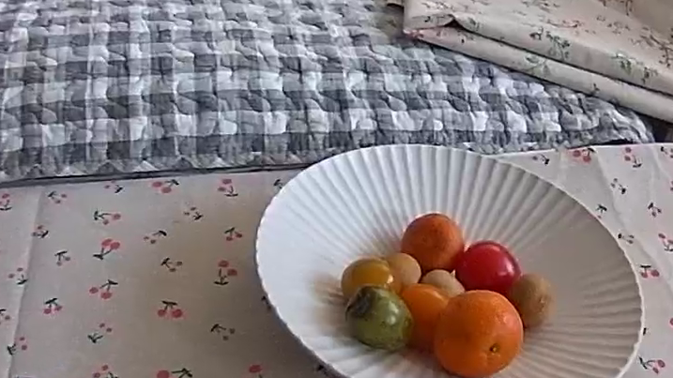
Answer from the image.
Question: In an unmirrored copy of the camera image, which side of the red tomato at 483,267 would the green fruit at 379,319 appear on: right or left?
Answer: left

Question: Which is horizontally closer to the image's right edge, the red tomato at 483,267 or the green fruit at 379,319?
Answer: the red tomato

